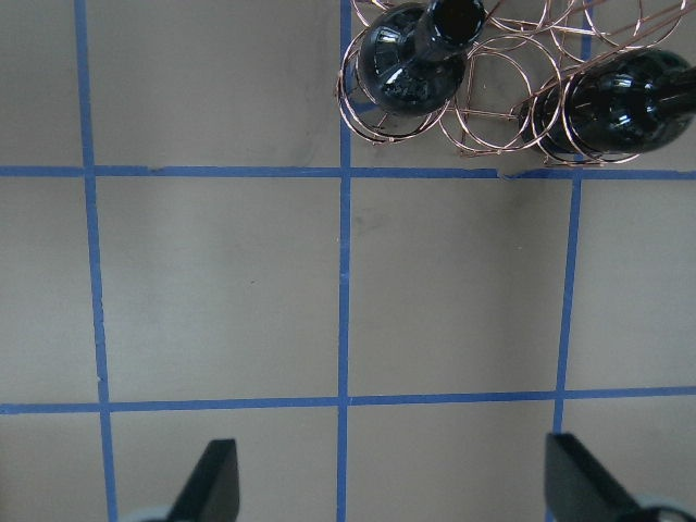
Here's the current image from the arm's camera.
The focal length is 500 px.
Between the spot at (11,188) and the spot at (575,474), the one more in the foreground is the spot at (575,474).
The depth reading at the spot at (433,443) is 54.5 cm.
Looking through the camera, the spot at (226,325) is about 50.8 cm away.
